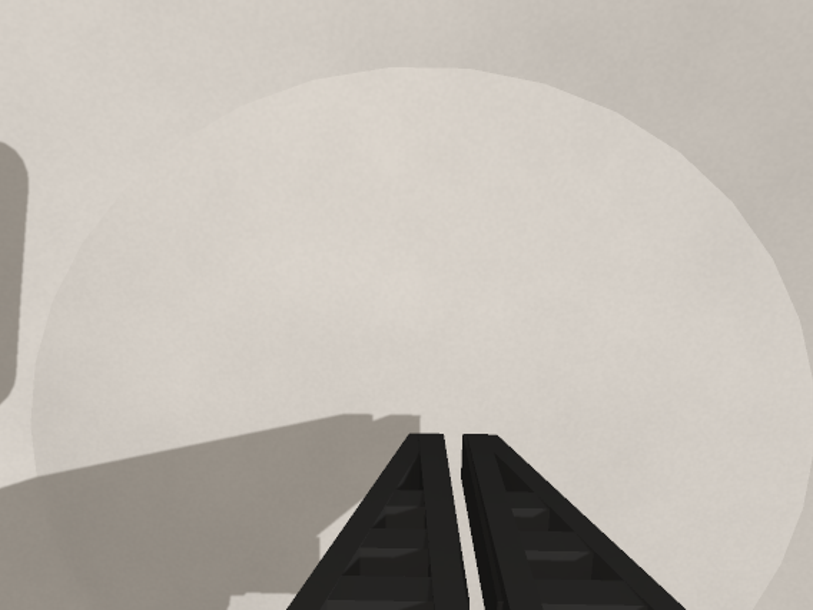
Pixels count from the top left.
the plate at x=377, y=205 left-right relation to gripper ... left
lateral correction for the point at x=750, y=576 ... right: 2.2 inches
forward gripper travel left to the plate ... 0.5 inches
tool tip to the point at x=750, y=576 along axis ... 0.5 inches
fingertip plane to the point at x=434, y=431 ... 0.5 inches
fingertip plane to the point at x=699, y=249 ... 0.5 inches
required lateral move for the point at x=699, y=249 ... right
